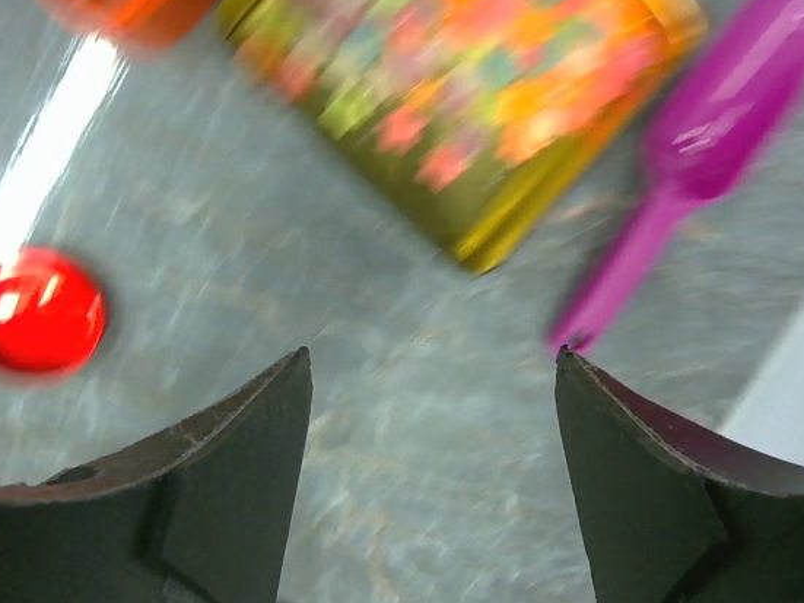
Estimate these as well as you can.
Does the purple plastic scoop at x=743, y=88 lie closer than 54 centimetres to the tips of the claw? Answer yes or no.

yes

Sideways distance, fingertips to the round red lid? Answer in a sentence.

To be in line with the round red lid, the fingertips should slide 20.0 centimetres left.

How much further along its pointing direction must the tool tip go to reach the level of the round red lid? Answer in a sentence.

Along where the gripper points, the separation between its tips and the round red lid is 9.5 centimetres.

